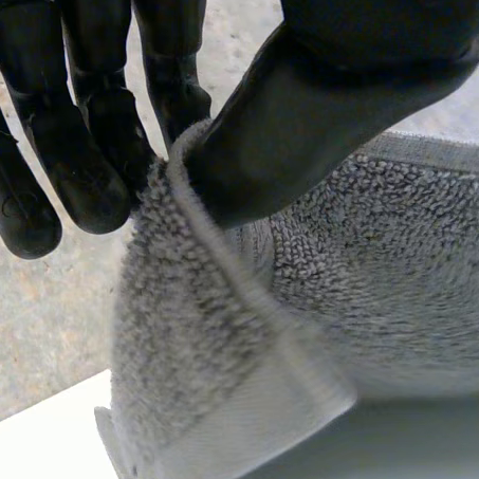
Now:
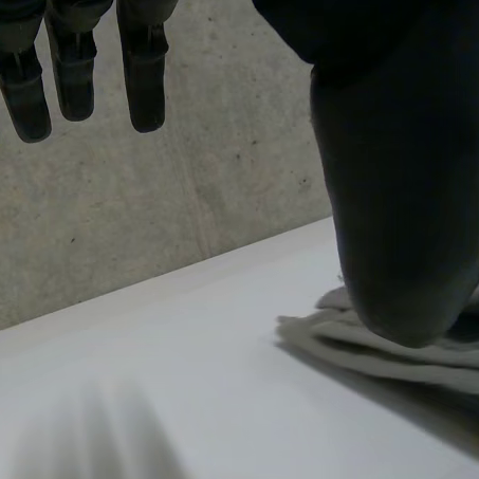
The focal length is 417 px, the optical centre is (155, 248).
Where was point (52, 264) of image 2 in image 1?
[91, 320]
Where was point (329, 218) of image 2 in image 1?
hidden
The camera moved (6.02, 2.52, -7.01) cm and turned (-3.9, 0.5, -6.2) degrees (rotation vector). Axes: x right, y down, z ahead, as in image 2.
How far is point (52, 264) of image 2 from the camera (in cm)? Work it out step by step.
Match in image 1: (91, 320)
Lens distortion: small
With the camera's turn undone = (91, 320) rotated by (3.9, -0.5, 6.2) degrees = (82, 284)
Disparity in x = 82 − 52 = 30 px
Pixels from centre = 82 − 155 = -73 px
Depth = (focal length × move right − pixels from centre × move ahead) ÷ disparity = (417 × 6.02 − (-73) × (-7.01)) ÷ 30 = (2510.34 − 511.73) ÷ 30 = 1998.61 ÷ 30 = 66.6 cm
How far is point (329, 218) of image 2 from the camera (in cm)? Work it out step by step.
Match in image 1: hidden, so can't triangulate
Estimated depth ≈ 76.0 cm
